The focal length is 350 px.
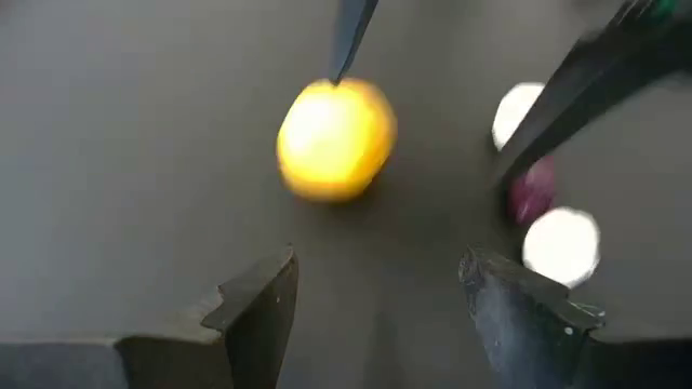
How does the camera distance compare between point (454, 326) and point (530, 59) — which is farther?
point (530, 59)

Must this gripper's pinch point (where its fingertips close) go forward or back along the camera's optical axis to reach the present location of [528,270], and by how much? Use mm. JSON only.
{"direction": "back", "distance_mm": 26}

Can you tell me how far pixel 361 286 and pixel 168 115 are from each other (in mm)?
158

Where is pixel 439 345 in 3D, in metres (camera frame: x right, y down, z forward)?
(0.042, 0.068, 0.162)

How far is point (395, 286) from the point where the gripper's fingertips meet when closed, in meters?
0.070

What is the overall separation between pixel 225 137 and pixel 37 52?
0.152 metres

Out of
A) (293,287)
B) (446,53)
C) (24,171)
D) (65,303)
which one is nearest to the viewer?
(293,287)

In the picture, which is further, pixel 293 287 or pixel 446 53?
pixel 446 53

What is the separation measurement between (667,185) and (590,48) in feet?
0.556

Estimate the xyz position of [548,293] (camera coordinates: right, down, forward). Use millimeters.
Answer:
(41, 20, 71)

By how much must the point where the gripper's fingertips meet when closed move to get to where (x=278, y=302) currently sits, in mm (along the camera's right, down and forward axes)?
(-27, 6, -25)

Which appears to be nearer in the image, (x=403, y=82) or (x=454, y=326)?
(x=454, y=326)

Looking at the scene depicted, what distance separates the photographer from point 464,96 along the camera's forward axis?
0.242 meters

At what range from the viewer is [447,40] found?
271 mm

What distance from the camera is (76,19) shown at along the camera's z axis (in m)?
0.254

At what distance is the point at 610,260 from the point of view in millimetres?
189

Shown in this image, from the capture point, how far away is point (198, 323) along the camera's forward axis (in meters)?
0.061

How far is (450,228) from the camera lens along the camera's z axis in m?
0.191

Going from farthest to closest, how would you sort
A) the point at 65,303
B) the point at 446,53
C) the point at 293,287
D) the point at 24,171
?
the point at 446,53 → the point at 24,171 → the point at 65,303 → the point at 293,287

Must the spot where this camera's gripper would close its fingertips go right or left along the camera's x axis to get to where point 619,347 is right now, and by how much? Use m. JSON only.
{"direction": "right", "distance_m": 0.029}

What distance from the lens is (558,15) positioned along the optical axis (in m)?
0.298

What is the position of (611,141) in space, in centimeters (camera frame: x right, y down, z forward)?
(17.5, -3.8, 23.2)

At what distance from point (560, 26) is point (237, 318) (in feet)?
1.129

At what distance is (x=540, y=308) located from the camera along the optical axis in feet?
0.217

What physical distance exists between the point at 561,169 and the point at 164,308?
236 mm

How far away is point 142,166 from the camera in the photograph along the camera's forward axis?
0.197m

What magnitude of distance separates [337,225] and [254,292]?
115 millimetres
